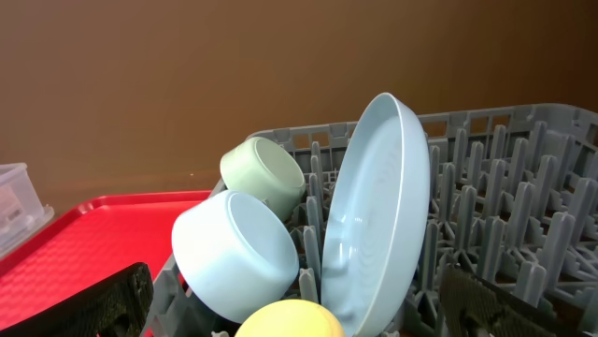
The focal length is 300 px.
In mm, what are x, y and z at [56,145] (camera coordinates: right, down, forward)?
(-532, -49, 666)

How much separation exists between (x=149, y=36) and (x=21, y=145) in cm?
40.8

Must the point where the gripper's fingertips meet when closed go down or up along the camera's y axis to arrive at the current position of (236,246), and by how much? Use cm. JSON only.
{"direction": "down", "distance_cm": 2.4}

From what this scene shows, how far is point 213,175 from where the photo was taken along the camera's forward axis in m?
0.63

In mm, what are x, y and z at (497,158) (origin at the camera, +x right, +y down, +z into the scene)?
(310, -14, 462)

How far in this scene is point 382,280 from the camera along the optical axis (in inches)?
5.93

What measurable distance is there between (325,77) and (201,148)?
0.978ft

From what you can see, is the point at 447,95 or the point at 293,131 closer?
the point at 293,131

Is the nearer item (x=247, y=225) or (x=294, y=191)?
(x=247, y=225)

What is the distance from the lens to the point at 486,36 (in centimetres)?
52.6

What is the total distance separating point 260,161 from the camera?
14.19 inches

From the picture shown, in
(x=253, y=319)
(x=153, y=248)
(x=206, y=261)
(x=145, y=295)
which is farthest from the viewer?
(x=153, y=248)

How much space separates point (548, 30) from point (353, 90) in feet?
1.12

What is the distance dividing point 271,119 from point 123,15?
328 millimetres

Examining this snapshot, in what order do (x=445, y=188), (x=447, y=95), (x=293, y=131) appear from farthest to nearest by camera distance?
(x=447, y=95), (x=293, y=131), (x=445, y=188)

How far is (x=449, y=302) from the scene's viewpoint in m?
0.09

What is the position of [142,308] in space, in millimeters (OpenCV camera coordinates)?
(-46, 42, 90)

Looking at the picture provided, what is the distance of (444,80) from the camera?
22.13 inches

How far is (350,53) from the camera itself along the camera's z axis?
0.56 metres

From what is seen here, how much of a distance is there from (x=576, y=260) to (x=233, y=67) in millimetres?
563

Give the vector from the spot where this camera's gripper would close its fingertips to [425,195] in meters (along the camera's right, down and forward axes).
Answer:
(0.067, -0.021, 0.061)

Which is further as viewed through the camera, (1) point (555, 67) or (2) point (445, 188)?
(1) point (555, 67)

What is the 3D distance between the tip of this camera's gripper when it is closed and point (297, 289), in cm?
18.8

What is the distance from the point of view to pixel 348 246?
304mm

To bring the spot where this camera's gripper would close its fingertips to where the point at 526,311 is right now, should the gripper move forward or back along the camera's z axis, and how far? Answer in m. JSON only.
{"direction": "back", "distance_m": 0.030}

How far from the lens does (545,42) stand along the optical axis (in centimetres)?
52.4

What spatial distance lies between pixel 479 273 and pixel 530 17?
1.563 feet
